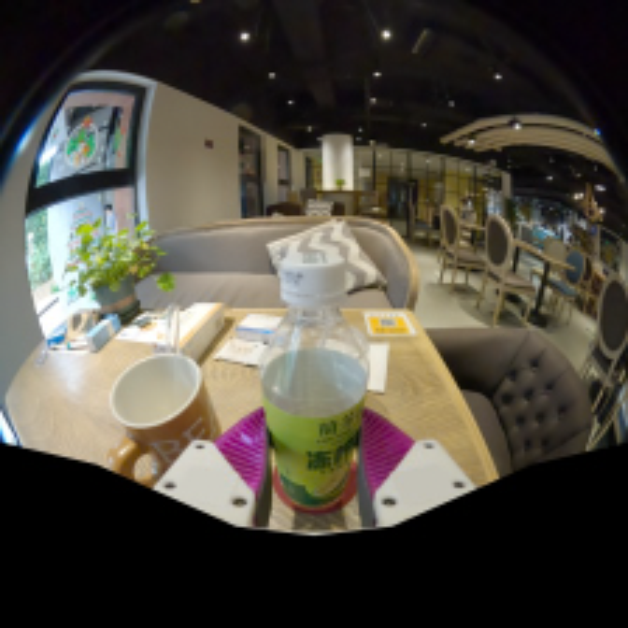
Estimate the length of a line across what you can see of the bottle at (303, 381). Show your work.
Physical size ≈ 4.4 cm
Edges: (262, 381), (365, 381)
Size in pixels = 365 - 262 = 103 px
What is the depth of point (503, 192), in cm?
420.8
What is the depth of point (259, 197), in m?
4.068
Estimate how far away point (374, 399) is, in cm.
31.4
